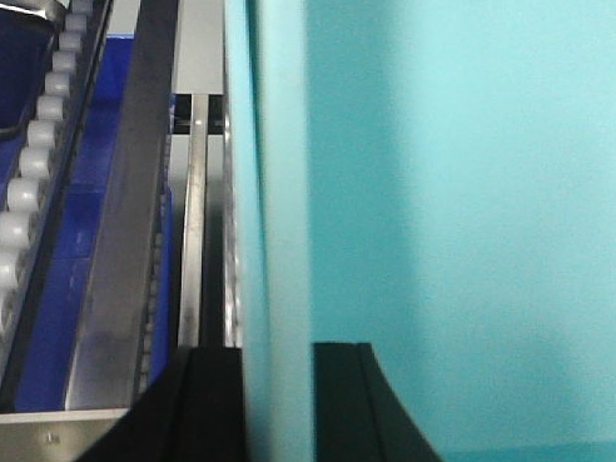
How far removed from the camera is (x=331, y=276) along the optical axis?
219 millimetres

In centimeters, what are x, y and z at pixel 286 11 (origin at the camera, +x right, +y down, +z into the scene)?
(-0.3, -2.9, 8.1)

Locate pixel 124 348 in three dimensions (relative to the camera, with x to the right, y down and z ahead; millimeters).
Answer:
(-104, 67, 346)

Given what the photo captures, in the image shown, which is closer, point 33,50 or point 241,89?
point 241,89

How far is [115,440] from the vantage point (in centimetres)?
8.2

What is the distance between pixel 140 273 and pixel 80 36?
0.360 m

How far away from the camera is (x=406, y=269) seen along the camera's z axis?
0.217 m

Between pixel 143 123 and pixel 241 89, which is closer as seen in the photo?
pixel 241 89

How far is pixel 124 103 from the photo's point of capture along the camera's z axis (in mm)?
473

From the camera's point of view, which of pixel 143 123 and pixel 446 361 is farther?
pixel 143 123

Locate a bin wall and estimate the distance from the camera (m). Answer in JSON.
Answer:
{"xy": [277, 183], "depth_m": 0.083}

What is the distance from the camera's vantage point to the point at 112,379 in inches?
13.18

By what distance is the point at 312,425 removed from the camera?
8.4cm

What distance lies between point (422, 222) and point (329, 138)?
43mm

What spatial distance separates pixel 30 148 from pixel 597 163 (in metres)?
0.444

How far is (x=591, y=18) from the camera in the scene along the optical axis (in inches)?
8.06

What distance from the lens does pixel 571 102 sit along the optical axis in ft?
0.683

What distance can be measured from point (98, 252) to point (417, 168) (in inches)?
9.31
